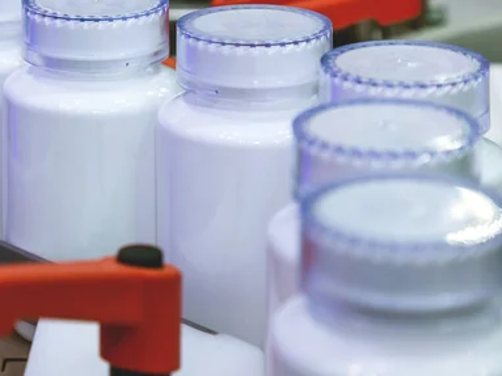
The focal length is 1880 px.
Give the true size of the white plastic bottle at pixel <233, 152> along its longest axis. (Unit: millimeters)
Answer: 92
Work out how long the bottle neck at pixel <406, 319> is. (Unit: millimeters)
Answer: 44
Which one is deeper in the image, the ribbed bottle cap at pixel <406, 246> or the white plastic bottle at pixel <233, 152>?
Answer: white plastic bottle
